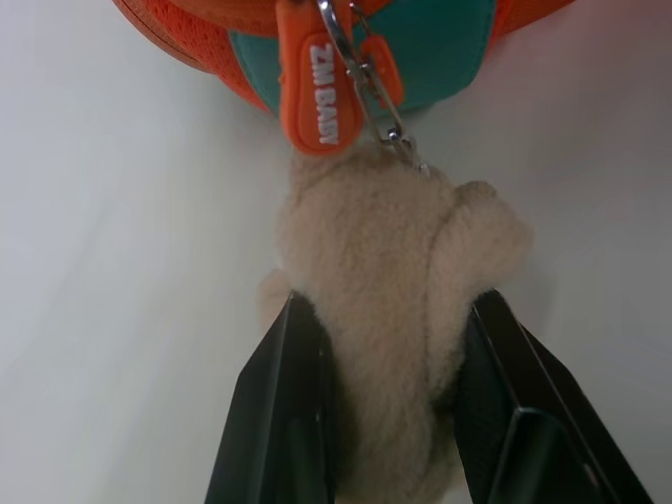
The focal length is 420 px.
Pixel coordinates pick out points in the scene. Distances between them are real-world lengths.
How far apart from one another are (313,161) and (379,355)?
38 millimetres

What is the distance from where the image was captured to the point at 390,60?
0.066 meters

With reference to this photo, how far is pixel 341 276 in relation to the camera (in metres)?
0.071

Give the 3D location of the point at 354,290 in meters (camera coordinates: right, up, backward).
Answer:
(0.003, -0.006, -0.070)

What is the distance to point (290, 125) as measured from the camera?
7.0 cm

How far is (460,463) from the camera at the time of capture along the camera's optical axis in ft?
0.250

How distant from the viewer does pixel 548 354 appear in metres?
0.065

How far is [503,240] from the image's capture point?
2.92 inches

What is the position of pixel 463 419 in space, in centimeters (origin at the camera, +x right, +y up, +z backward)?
(2.1, -2.8, -6.9)

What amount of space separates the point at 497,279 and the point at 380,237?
0.022 m

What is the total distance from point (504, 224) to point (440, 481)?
0.048 meters

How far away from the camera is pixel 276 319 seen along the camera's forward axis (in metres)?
0.071

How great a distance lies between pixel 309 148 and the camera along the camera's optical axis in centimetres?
7.3

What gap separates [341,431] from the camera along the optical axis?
2.68 inches

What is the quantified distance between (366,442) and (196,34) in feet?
0.278

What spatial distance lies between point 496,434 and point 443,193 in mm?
41

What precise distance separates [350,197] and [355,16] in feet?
0.096

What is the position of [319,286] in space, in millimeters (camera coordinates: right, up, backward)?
(-3, -5, -72)
